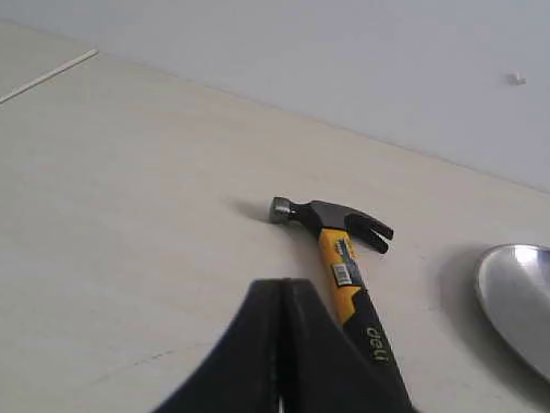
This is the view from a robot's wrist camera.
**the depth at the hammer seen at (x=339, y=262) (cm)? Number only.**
42.2

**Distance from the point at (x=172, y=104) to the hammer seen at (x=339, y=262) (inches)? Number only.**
12.5

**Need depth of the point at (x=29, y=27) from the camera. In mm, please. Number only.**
717

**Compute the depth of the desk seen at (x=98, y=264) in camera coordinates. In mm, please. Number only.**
388

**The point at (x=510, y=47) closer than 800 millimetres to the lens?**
yes

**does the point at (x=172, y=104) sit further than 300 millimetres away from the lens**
yes

